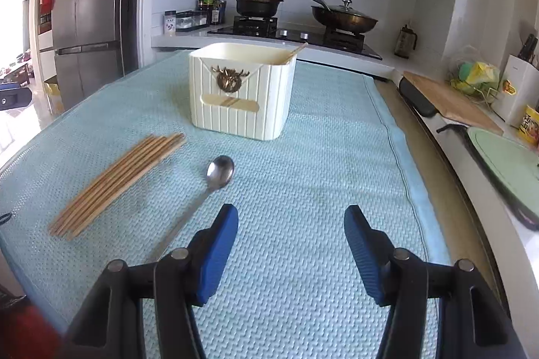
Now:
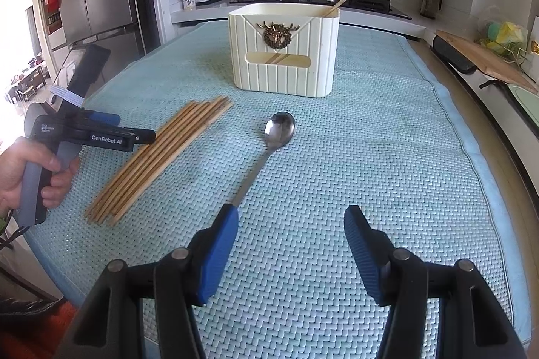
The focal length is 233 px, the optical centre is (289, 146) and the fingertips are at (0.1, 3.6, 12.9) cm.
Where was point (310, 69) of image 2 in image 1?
[258, 114]
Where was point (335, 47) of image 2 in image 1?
[285, 93]
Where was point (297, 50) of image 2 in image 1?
[247, 95]
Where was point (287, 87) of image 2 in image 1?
[237, 129]
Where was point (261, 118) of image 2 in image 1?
[208, 158]
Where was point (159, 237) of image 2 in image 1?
[107, 256]
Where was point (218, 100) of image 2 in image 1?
[174, 136]
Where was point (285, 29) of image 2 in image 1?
[237, 75]
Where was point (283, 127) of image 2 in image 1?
[223, 171]
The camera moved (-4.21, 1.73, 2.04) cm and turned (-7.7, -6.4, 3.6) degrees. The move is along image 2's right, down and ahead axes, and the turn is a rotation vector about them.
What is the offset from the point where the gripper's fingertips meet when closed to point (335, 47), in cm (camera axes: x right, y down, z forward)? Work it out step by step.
Match in image 1: (285, 93)
Lens distortion: too large to triangulate
Estimated depth: about 30.3 cm
Right of the camera: about 6.4 cm
Down from the camera: about -14.1 cm
From the fingertips = (right, down, depth) - fingertips = (6.4, -14.1, 30.3) - (0.1, 3.6, 12.9) = (6.3, -17.7, 17.4) cm
Between the fingers? no
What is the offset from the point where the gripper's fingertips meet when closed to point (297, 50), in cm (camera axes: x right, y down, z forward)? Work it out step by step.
Match in image 1: (247, 95)
Lens distortion: too large to triangulate
Estimated depth: about 29.9 cm
Right of the camera: about 1.1 cm
Down from the camera: about -13.1 cm
From the fingertips = (right, down, depth) - fingertips = (1.1, -13.1, 29.9) - (0.1, 3.6, 12.9) = (1.0, -16.7, 17.0) cm
Between the fingers? no
